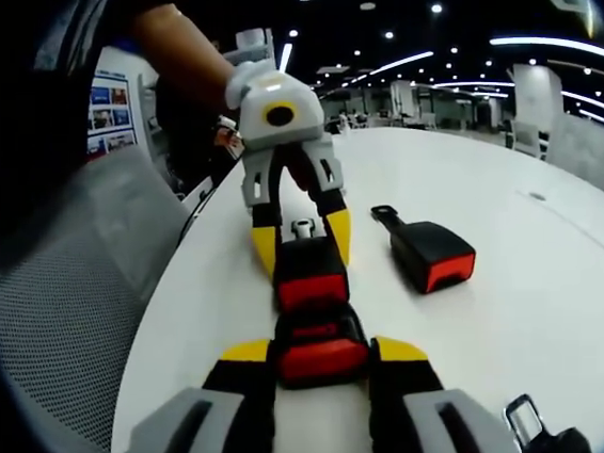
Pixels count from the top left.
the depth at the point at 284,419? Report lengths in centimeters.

8.5cm

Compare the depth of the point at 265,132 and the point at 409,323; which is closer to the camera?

The point at 409,323

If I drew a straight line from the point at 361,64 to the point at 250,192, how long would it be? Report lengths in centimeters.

635.4cm

